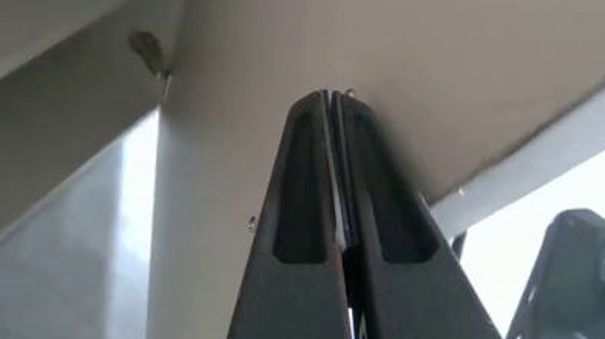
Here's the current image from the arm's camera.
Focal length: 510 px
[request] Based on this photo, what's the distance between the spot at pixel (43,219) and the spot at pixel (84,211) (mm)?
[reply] 52 millimeters
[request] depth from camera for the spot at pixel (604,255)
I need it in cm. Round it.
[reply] 44 centimeters
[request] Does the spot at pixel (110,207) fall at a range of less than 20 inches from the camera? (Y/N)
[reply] N
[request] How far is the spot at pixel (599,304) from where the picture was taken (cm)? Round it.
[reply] 42 centimeters
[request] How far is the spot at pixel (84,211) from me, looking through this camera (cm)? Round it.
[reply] 72 centimeters
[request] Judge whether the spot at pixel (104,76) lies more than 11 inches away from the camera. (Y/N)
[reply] Y
